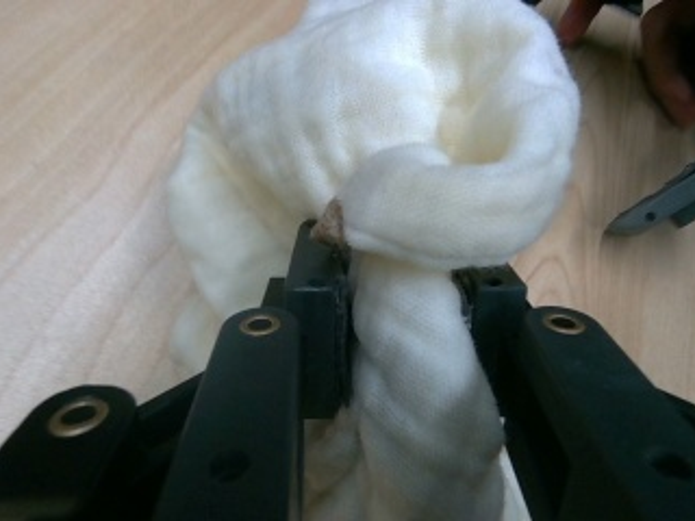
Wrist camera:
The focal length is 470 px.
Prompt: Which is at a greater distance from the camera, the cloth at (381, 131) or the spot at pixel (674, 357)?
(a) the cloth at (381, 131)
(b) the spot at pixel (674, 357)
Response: b

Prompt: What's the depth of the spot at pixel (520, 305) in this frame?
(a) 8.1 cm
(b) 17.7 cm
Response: a

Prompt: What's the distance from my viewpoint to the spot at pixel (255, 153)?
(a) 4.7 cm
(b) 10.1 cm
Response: b

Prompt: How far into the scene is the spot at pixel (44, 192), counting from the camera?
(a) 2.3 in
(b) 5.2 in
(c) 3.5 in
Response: b

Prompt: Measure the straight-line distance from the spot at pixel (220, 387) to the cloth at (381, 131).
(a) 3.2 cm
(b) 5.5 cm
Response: b

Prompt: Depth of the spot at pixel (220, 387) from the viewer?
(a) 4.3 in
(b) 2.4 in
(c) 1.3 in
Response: b

